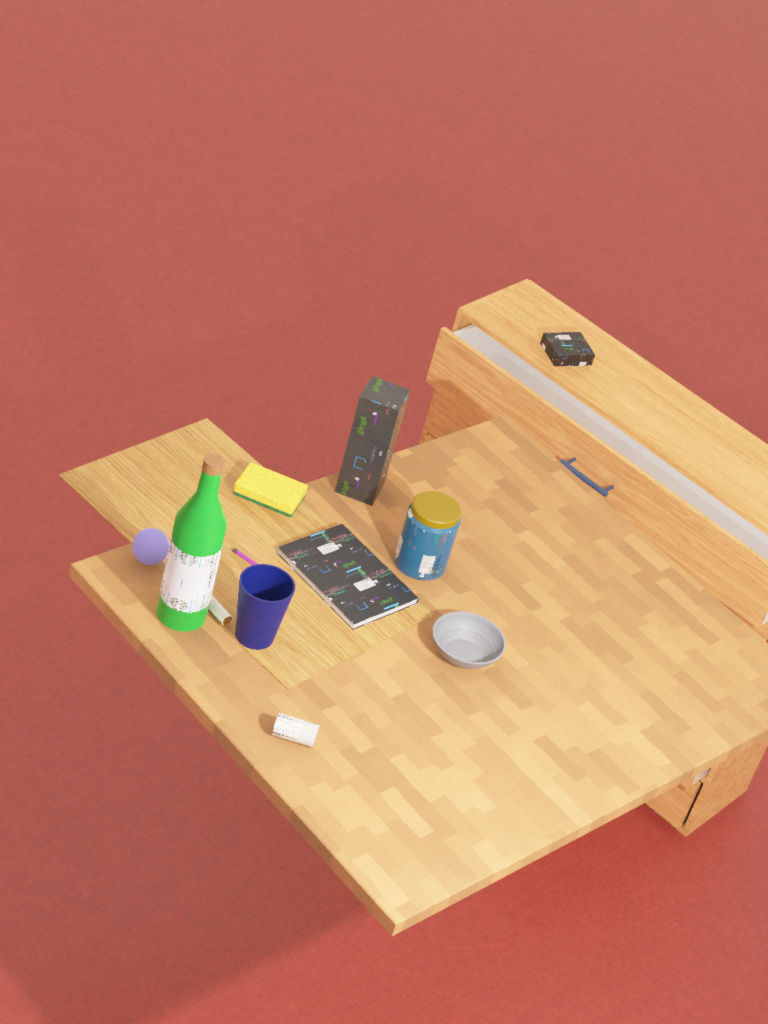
Query: Determine the distance from the battery @ (219,611) to the bottle @ (194,553).
Result: It comes to 0.5 ft.
Query: Report the depth value at the ball @ (150,546).
Result: Depth: 10.4 ft.
Query: Depth reading at the battery @ (219,611)?
Result: The depth is 10.3 ft.
Query: Please determine how far apart the surface at (266,143) and the bowl @ (468,640) are.
Result: Approximately 10.1 ft.
